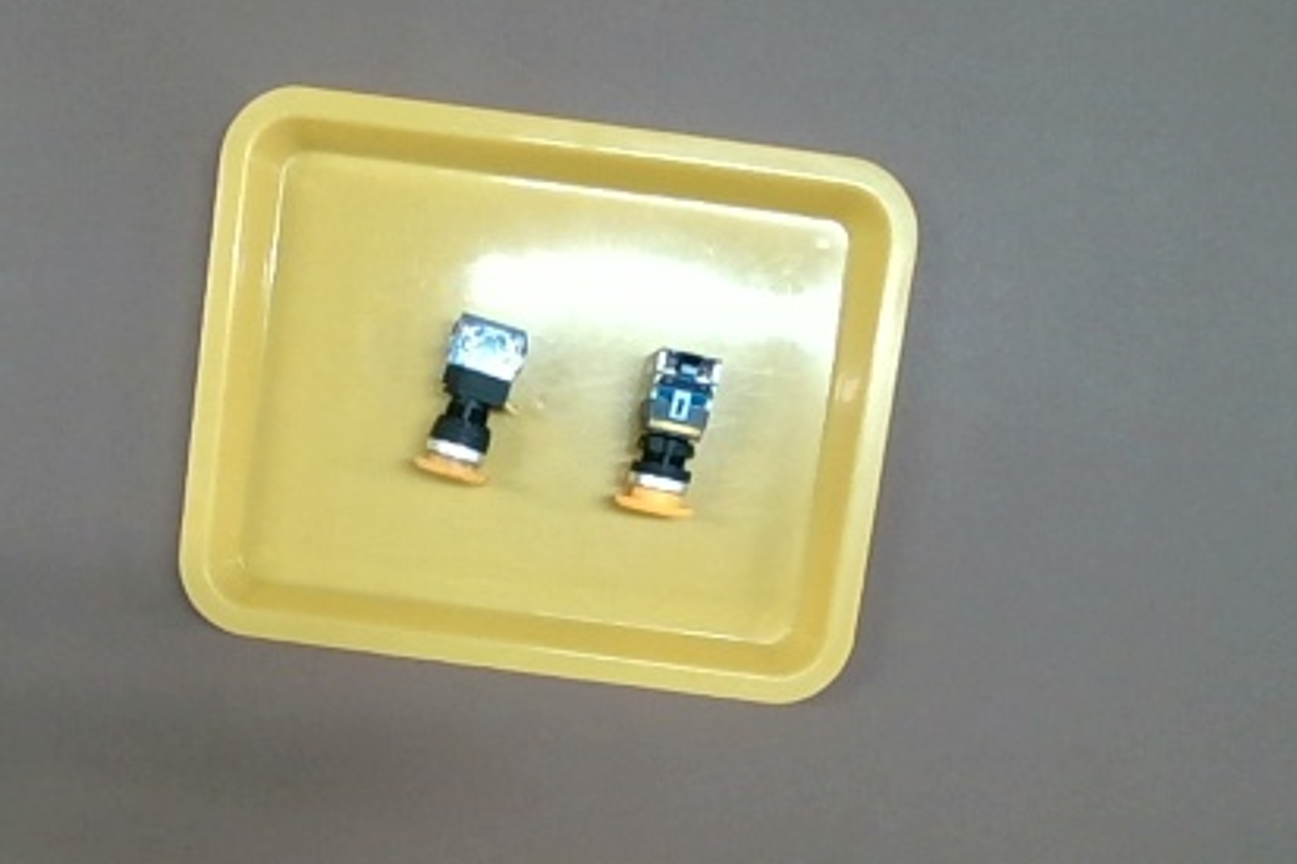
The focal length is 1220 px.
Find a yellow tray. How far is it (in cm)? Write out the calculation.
Position in the image: (541, 645)
Edge pixels: (200, 352), (888, 441)
Size in pixels = √((888 − 200)² + (441 − 352)²) = 694 px
Real size ≈ 33.5 cm
Depth = focal length × real size ÷ size in pixels = 1220 × 33.5 ÷ 694 = 58.9 cm
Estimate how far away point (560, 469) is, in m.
0.615
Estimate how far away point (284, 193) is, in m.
0.602
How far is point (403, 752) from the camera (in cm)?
63.0
